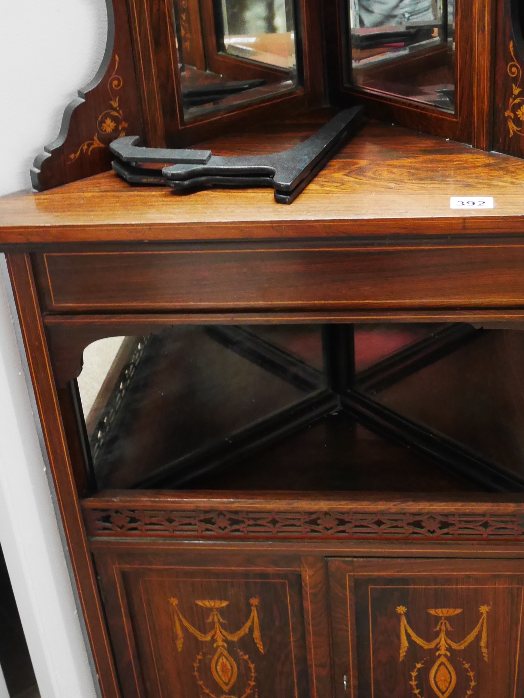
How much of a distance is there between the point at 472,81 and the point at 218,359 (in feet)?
1.94

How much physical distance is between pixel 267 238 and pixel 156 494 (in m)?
0.44

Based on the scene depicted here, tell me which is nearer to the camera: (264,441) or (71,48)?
(71,48)

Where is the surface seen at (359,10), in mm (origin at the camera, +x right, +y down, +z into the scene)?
(135, -467, 1366)

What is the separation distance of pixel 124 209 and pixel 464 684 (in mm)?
843

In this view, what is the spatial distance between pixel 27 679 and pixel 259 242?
4.30 feet

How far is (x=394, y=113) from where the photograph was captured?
1379 millimetres

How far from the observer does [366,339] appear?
1.60 meters

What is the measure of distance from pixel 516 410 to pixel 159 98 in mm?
669

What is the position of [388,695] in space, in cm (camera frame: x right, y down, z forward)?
(19, 51, 149)

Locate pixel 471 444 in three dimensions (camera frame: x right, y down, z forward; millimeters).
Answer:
(305, 138, 1456)

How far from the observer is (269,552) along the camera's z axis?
1.38 metres

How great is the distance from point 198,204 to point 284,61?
35 cm

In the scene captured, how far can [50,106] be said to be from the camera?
1291mm

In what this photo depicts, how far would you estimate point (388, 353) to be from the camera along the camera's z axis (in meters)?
1.58

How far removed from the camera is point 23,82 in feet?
4.13

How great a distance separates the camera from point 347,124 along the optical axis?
1321 millimetres

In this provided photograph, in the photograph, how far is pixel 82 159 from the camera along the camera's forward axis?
4.18 feet

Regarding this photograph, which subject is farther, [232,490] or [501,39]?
[232,490]

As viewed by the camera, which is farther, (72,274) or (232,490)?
(232,490)

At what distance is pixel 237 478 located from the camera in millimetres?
1481
